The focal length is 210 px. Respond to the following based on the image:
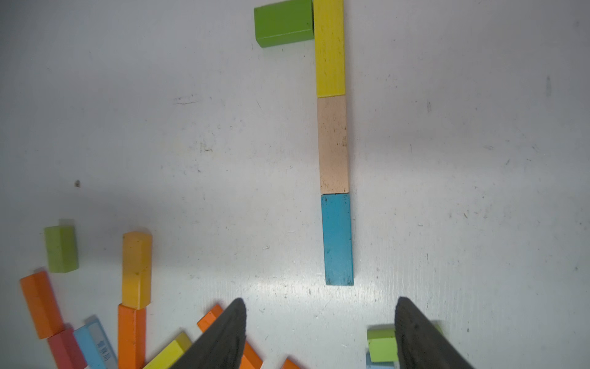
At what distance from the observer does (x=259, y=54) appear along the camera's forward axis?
22.2 centimetres

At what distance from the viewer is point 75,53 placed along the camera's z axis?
27.0 cm

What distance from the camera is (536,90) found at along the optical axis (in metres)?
0.179

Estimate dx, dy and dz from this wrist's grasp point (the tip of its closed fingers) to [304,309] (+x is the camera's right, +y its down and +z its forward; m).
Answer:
(-0.002, 0.074, 0.133)

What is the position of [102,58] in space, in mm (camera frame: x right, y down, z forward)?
(-254, -155, 262)

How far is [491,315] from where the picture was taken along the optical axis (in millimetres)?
194

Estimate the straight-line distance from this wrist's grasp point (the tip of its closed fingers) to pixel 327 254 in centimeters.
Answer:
11.6

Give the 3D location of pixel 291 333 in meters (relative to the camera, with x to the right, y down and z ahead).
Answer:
(-0.012, 0.152, 0.232)

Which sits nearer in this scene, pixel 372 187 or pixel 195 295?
pixel 372 187

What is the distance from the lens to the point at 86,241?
28.4 centimetres

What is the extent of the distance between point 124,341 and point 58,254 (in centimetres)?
13.9

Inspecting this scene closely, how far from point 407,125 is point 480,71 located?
0.074 meters

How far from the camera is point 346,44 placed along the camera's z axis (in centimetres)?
20.6

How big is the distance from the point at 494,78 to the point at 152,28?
1.204ft

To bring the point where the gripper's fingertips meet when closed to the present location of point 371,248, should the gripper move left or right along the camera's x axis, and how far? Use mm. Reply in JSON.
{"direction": "right", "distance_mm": 66}

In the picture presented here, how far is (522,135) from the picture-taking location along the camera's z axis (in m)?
0.182

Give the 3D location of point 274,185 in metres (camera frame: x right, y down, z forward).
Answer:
(-0.029, -0.003, 0.227)

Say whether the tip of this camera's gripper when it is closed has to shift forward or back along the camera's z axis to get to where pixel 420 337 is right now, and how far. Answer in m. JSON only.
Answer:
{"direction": "back", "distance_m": 0.021}

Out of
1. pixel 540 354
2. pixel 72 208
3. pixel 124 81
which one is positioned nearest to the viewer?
pixel 540 354

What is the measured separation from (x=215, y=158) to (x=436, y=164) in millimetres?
232

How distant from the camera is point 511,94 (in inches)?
7.18

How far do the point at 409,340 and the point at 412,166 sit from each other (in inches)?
6.25

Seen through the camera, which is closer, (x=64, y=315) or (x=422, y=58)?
(x=422, y=58)

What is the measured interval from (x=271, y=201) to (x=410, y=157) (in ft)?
0.485

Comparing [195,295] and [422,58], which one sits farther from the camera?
[195,295]

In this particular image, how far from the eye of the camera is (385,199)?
0.678 ft

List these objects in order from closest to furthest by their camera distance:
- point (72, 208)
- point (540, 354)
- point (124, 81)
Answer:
point (540, 354), point (124, 81), point (72, 208)
